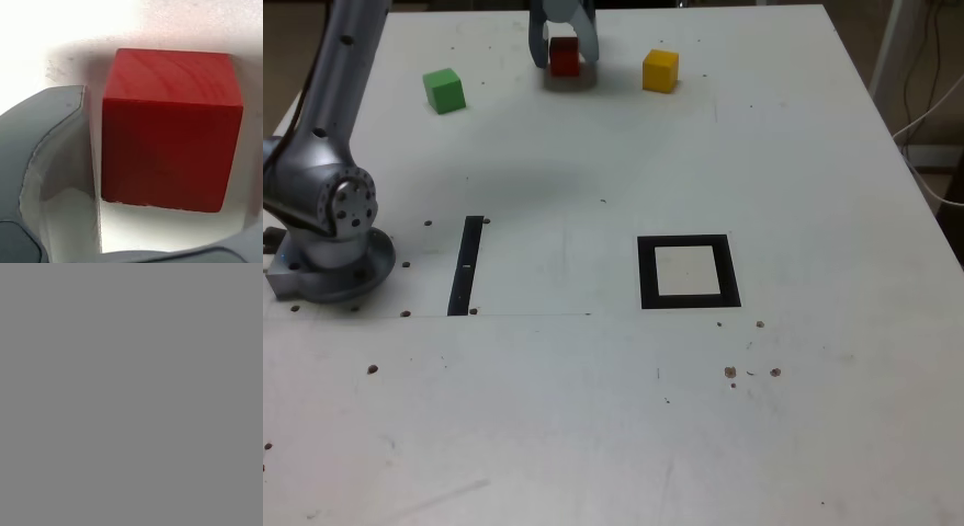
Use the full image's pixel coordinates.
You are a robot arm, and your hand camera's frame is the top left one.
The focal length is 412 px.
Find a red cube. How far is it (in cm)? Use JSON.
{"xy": [168, 144], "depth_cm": 12.1}
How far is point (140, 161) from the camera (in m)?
0.126
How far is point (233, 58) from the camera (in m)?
0.146
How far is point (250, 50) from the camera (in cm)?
14.4
